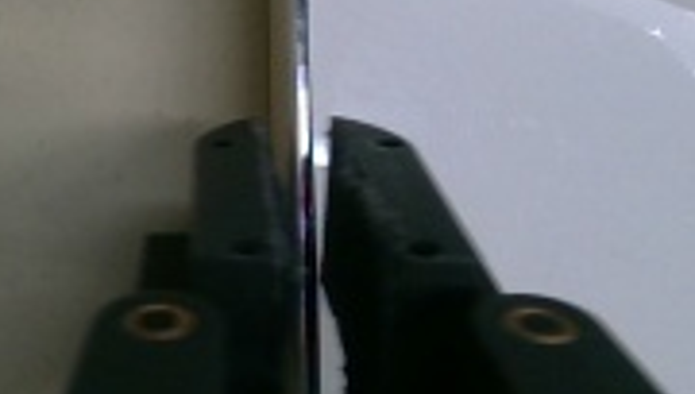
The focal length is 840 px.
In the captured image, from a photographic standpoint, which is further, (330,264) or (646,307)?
(646,307)

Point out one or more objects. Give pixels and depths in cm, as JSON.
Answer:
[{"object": "white square dish", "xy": [565, 179], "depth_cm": 16.6}]

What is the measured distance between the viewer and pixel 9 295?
98mm

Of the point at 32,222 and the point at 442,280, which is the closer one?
the point at 442,280

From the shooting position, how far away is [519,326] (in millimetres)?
71

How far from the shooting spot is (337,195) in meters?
0.092

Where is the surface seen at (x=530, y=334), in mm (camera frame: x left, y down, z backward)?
(-14, 11, -71)

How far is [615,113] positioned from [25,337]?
12.9 centimetres

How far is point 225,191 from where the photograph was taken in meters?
0.086

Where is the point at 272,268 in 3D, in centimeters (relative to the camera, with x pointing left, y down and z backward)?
(0.7, 0.6, -7.5)

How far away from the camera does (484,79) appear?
159 mm

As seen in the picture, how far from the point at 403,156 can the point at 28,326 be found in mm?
49

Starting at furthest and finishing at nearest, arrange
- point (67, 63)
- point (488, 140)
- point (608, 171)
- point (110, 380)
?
point (608, 171) → point (488, 140) → point (67, 63) → point (110, 380)

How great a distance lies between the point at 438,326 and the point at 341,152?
0.087 feet

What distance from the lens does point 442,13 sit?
0.517ft

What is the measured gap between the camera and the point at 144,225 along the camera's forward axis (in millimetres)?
112

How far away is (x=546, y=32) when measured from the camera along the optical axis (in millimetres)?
175
